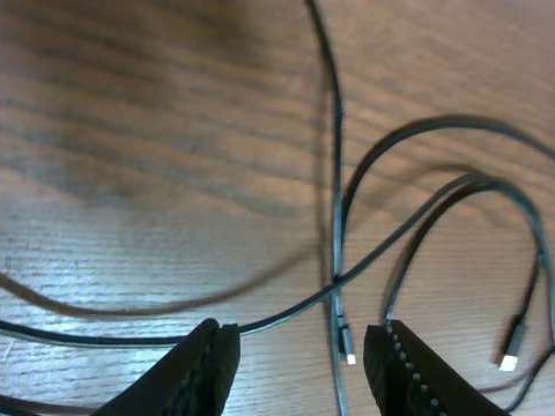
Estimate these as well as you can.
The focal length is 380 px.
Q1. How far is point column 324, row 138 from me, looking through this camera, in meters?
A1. 0.194 meters

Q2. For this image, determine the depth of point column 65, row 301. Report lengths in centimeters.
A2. 16.3 centimeters

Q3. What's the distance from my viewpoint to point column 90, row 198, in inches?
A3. 6.3 inches

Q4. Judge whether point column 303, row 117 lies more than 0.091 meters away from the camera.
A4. Yep

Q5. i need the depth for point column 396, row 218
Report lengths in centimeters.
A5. 22.2 centimeters

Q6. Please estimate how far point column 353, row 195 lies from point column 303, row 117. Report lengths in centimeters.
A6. 5.2 centimeters

